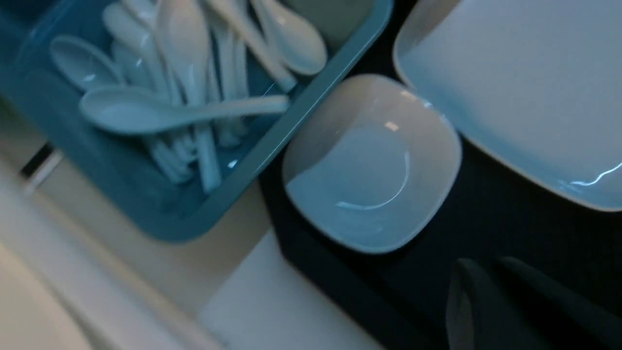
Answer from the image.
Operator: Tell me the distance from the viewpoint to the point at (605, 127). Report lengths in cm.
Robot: That's 35.3 centimetres.
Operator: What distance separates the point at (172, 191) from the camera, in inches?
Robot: 13.7 inches or so.
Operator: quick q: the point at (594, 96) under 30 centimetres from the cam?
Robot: No
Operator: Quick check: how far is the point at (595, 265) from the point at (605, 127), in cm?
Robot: roughly 11.0 centimetres
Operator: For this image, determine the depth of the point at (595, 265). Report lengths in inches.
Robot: Around 13.3 inches.
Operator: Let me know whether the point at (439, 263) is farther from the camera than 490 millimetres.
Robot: No
